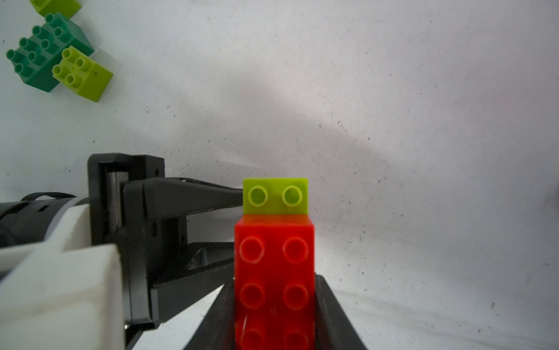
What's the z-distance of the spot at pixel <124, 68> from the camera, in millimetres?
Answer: 190 mm
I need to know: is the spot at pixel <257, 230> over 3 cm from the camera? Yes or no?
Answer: Yes
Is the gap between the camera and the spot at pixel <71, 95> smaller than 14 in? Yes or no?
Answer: Yes
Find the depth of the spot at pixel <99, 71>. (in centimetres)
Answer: 18.3 cm
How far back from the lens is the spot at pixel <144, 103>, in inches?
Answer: 7.4 in
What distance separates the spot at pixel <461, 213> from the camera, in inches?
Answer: 6.6 in
